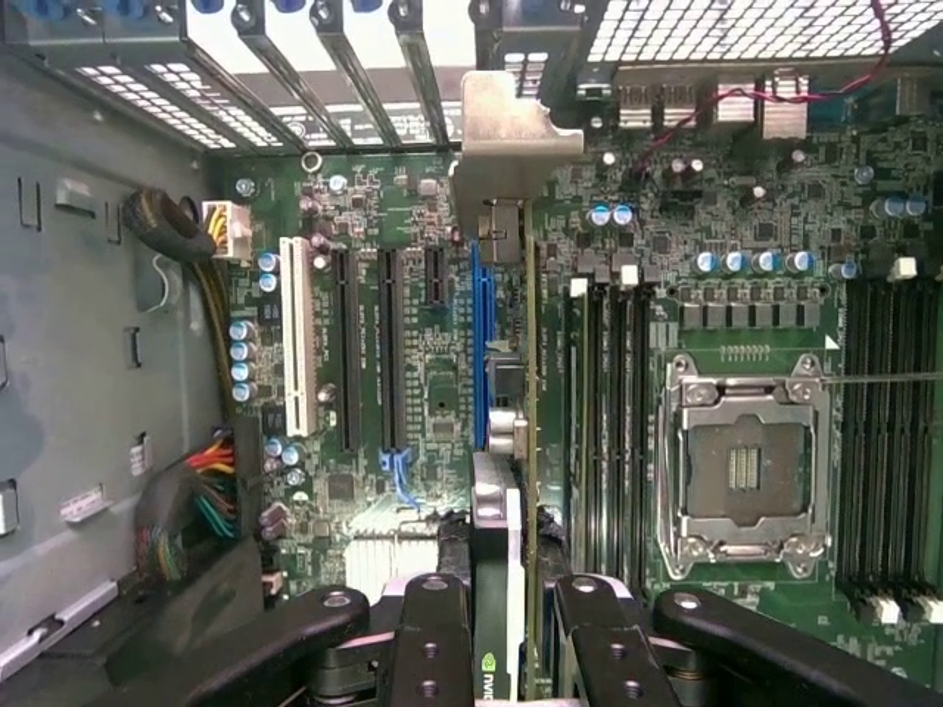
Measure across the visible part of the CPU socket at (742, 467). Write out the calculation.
Actual size ≈ 8.4 cm
Edges: (741, 375), (744, 562)
Size in pixels = sqrt((744 - 741)^2 + (562 - 375)^2) = 187 px
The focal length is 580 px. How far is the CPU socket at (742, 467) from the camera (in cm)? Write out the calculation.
Depth = focal length * actual size / size in pixels = 580 * 8.4 / 187 = 26.1 cm
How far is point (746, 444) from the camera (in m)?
0.257
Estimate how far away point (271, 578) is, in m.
0.266
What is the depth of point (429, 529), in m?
0.266
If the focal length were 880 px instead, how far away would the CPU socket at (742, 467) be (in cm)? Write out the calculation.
Depth = focal length * actual size / size in pixels = 880 * 8.4 / 187 = 39.5 cm
